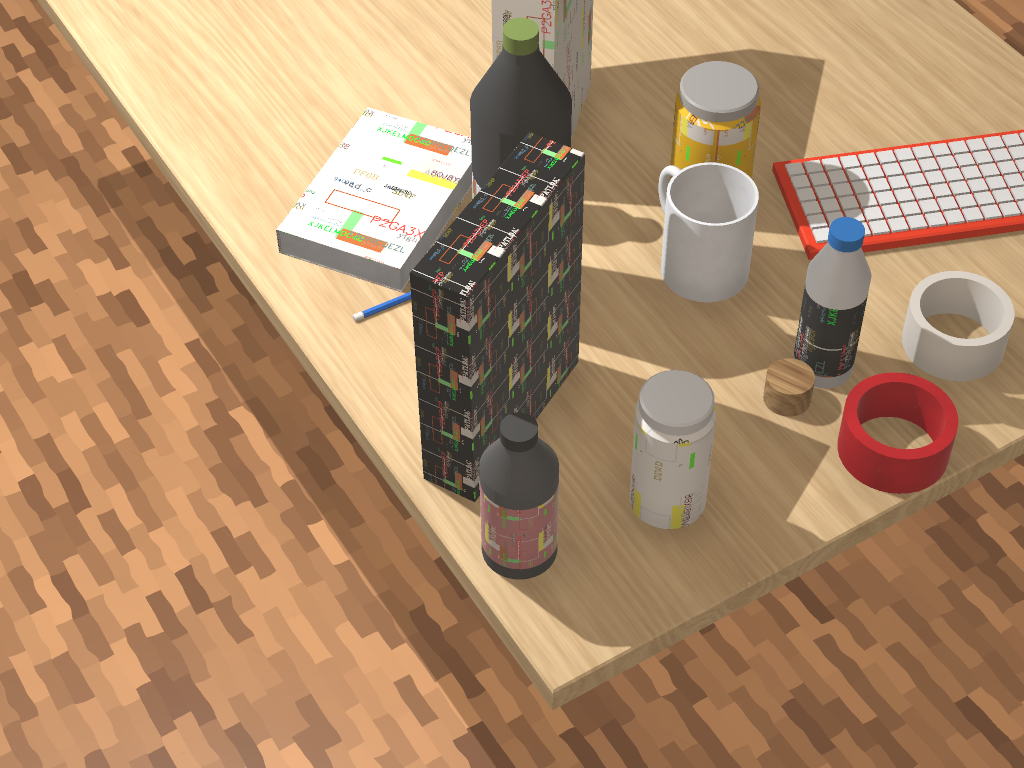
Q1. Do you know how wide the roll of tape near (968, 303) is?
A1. 0.09 m

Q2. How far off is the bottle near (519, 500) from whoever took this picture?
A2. 1.48 m

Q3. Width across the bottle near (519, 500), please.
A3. 0.06 m

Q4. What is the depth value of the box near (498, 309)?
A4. 1.49 m

